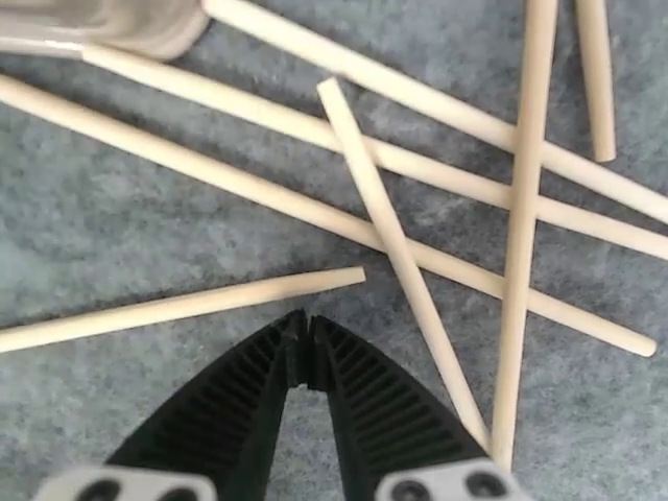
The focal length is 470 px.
**Say the depth of the spot at (156, 437).
A. 12.2 centimetres B. 7.9 centimetres C. 18.9 centimetres**
B. 7.9 centimetres

**Which has the larger depth value, the spot at (62, 424) or the spot at (69, 50)?
A. the spot at (62, 424) B. the spot at (69, 50)**
A. the spot at (62, 424)

**How far away from the viewer does the spot at (360, 324) sit?
A. 40.2 centimetres B. 12.4 centimetres C. 22.3 centimetres**
B. 12.4 centimetres

**Estimate the distance between the camera and the spot at (238, 128).
A. 2.9 centimetres B. 11.0 centimetres C. 5.6 centimetres**
B. 11.0 centimetres

**What's the distance from my viewpoint to the spot at (638, 120)?
A. 7.0 centimetres B. 11.7 centimetres C. 19.6 centimetres D. 32.8 centimetres**
B. 11.7 centimetres

